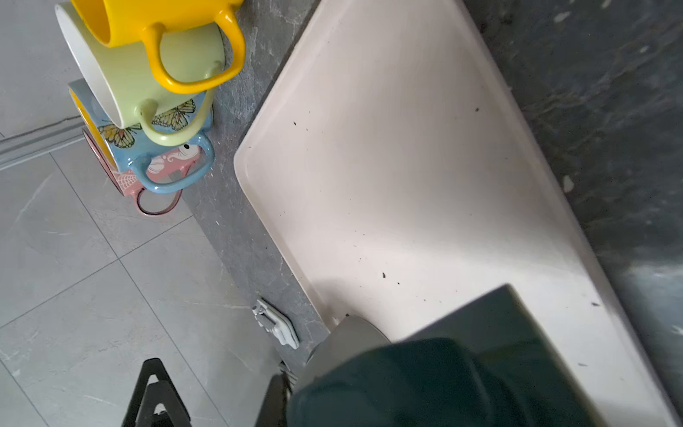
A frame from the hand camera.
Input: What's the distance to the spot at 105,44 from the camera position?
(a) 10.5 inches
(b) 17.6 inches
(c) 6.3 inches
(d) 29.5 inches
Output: c
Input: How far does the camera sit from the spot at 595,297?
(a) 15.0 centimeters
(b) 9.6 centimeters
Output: a
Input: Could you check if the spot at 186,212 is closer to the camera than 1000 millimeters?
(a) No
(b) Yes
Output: b
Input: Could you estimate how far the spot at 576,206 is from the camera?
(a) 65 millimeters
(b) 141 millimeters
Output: b
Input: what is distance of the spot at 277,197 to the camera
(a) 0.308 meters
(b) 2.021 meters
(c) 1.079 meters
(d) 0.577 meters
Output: a
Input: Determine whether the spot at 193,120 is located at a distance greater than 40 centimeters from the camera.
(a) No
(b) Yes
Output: a
